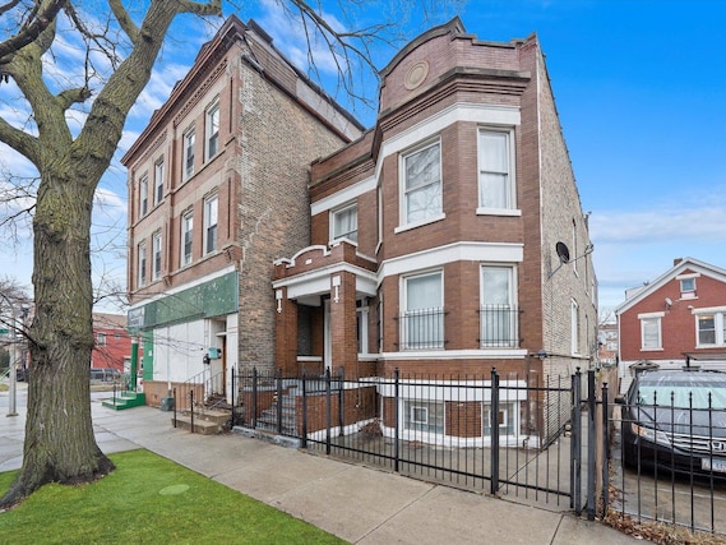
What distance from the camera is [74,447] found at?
638cm

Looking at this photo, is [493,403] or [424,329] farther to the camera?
[424,329]

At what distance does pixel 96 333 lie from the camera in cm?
870

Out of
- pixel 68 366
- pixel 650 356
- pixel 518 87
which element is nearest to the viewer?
pixel 68 366

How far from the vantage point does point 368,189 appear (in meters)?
13.0

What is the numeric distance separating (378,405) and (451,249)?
15.9 feet

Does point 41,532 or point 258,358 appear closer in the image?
point 41,532

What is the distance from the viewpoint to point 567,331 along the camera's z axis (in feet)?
37.2

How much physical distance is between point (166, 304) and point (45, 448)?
9173 mm

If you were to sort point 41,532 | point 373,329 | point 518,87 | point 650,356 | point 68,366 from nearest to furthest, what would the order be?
point 41,532 < point 68,366 < point 518,87 < point 373,329 < point 650,356

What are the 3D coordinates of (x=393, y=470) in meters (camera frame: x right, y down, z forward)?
(0.52, 3.30, 6.85)

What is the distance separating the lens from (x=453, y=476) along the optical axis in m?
6.52

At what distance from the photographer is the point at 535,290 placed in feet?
29.5

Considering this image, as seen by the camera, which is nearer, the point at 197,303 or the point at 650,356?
the point at 197,303

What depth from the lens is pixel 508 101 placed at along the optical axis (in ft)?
31.5

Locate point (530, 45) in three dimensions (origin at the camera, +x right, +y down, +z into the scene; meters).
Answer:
(4.00, -5.42, 9.67)

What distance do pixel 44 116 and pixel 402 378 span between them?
28.1 ft

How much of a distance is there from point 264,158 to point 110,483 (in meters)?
9.92

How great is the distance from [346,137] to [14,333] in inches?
556

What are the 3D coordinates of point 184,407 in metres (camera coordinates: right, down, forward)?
(-5.97, 4.53, 14.01)

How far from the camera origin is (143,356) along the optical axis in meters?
17.9

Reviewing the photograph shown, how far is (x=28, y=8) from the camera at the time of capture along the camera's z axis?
296 inches

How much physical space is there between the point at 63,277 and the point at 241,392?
591 cm
